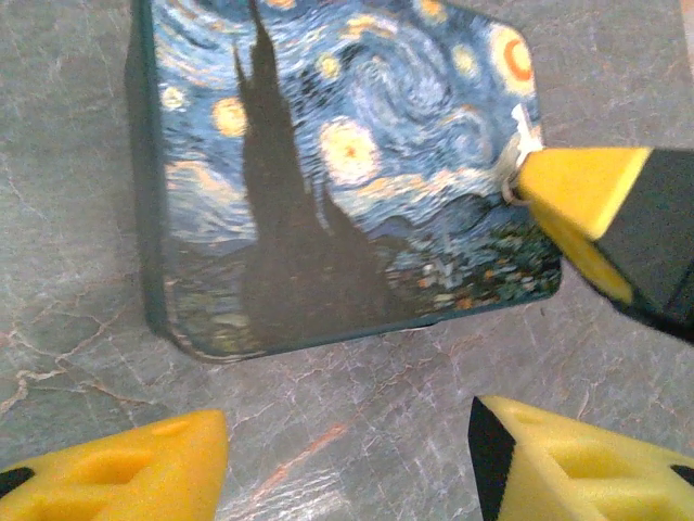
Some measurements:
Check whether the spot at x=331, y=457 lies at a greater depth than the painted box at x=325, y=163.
yes
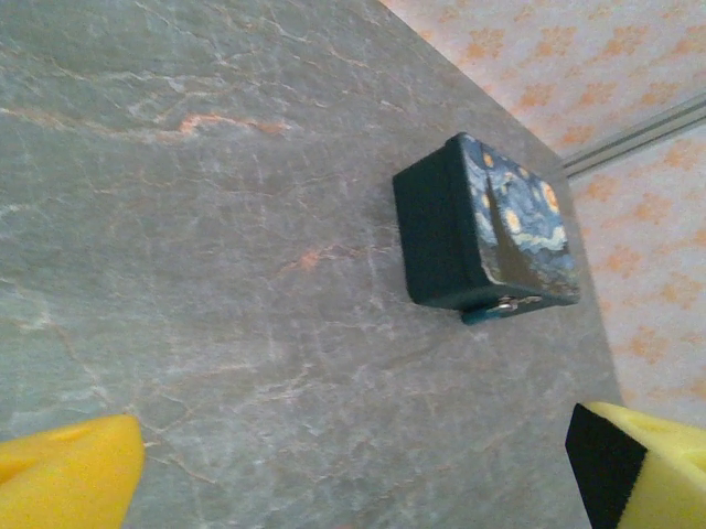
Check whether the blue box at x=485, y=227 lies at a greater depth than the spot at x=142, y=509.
yes
